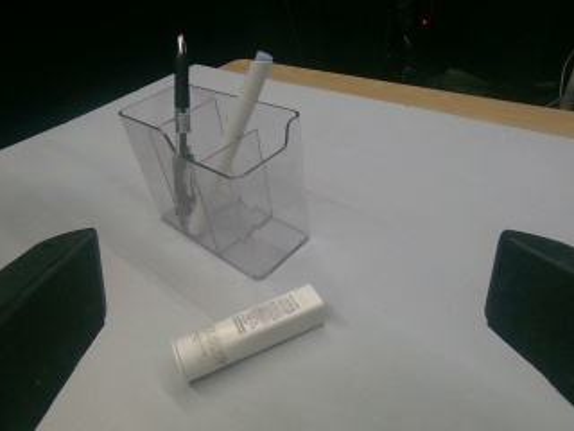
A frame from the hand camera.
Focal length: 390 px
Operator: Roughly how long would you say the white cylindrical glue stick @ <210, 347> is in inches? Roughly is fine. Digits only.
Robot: 3
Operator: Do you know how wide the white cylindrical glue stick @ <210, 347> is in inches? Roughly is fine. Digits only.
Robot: 1
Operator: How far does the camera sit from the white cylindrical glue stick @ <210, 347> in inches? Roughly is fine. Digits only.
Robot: 8
